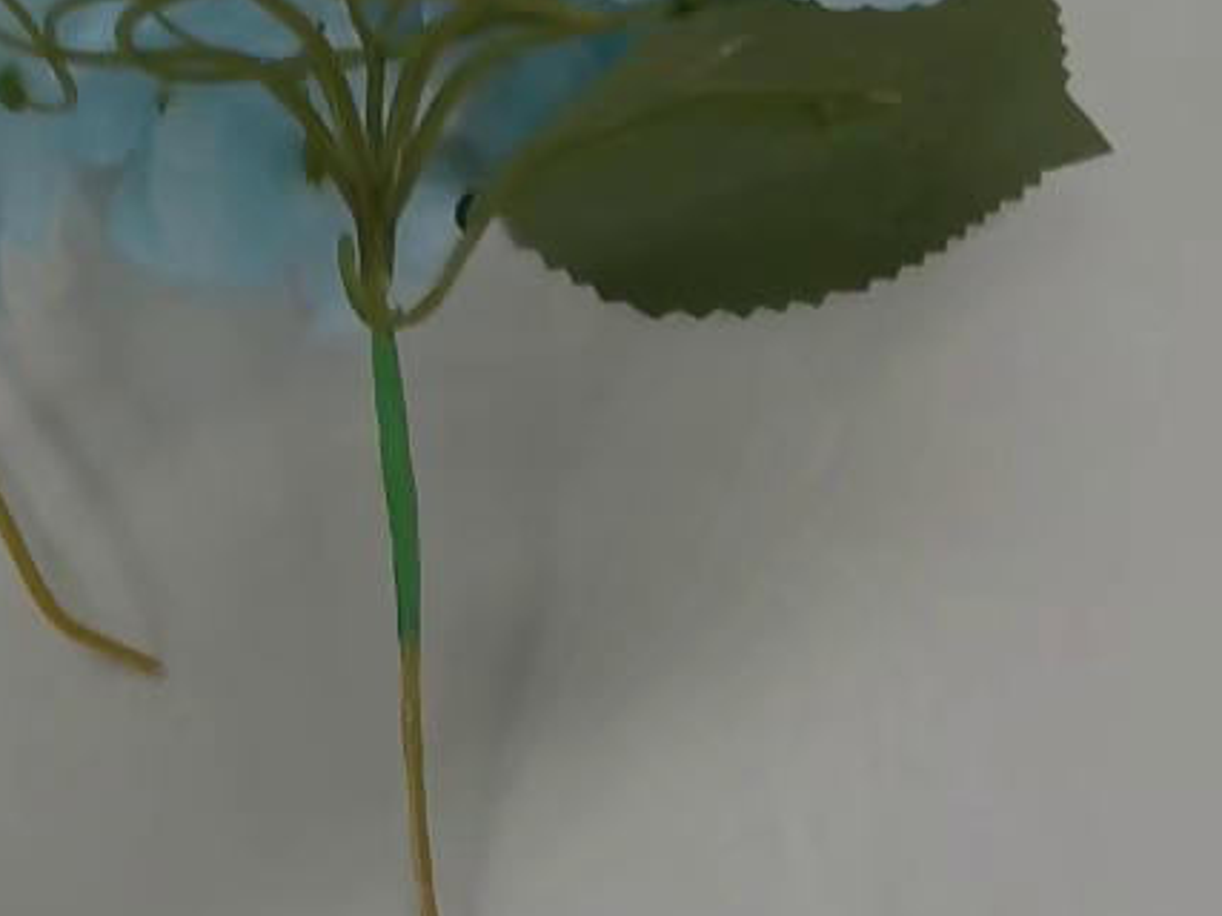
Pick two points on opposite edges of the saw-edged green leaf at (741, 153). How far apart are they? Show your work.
True size ≈ 9.7 cm
Edge pixels: (503, 218), (1064, 67)
Apparent size = √((1064 − 503)² + (218 − 67)²) = 581 px
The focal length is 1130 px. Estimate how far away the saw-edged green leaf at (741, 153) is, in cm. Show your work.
Distance = focal length × true size ÷ apparent size = 1130 × 9.7 ÷ 581 = 18.9 cm
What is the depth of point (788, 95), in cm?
18.8
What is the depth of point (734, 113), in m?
0.19
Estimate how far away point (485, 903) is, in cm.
19.2
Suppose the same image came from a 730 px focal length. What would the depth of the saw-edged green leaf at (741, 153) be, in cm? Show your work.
Distance = focal length × true size ÷ apparent size = 730 × 9.7 ÷ 581 = 12.2 cm
